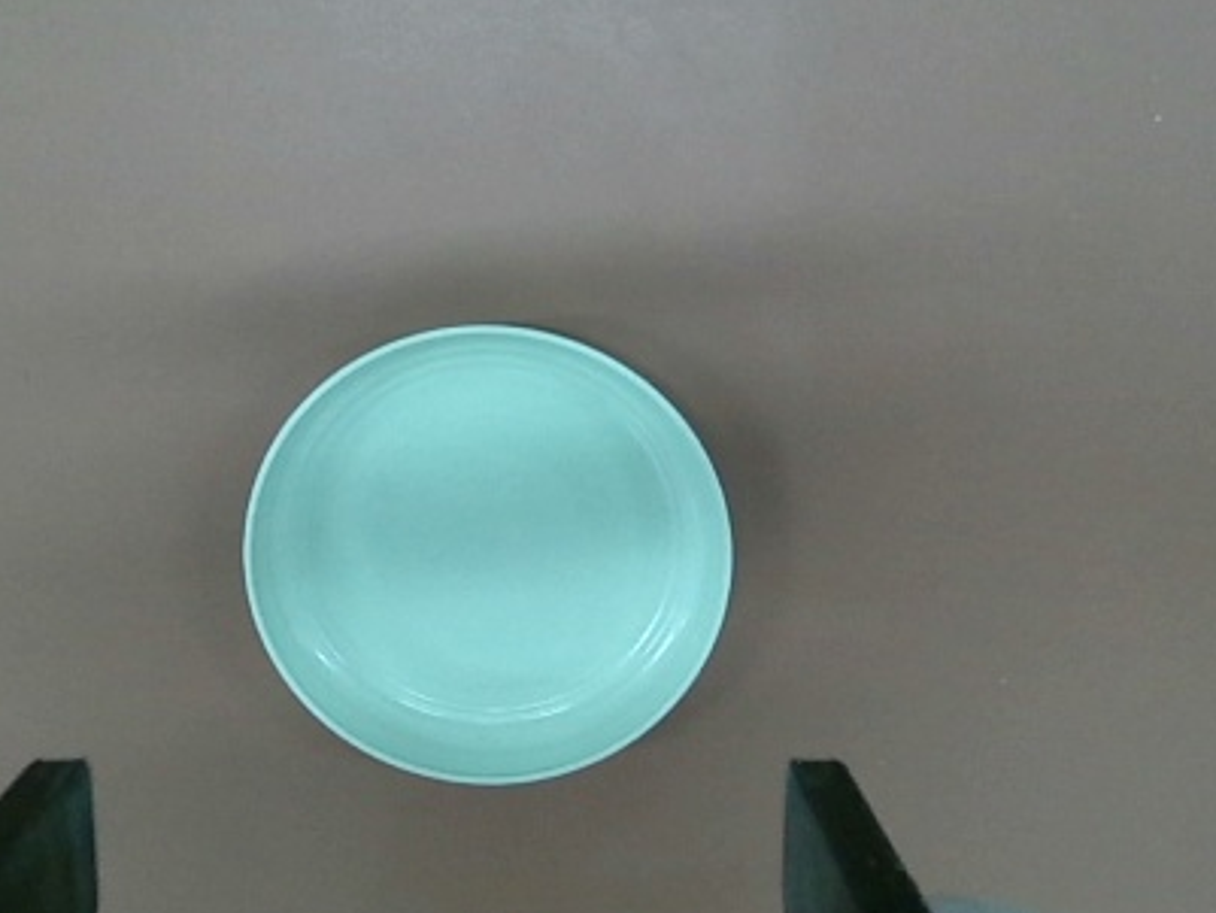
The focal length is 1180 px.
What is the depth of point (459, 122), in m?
0.465
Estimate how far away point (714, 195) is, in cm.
46.9
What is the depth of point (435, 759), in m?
0.493
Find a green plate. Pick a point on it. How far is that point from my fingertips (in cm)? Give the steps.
Where the fingertips would meet: pixel (442, 785), depth ≈ 16.4 cm
Green plate: pixel (489, 526), depth ≈ 49.2 cm
Forward = object depth − fingertip depth = 49.2 − 16.4 = 32.8 cm
Right of the fingertips ≈ -0.1 cm
Down from the fingertips ≈ 1.5 cm
Total distance = √(forward² + right² + down²) = √(32.8² + (-0.1)² + 1.5²) = 32.8 cm
